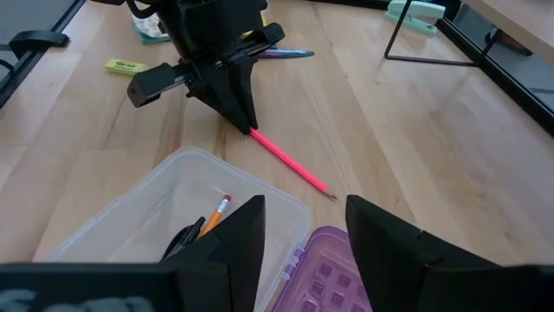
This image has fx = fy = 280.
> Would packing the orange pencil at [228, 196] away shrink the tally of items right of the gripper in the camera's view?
No.
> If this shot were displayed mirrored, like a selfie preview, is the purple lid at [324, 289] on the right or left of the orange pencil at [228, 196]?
Left.
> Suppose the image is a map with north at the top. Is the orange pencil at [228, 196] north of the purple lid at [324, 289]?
Yes.
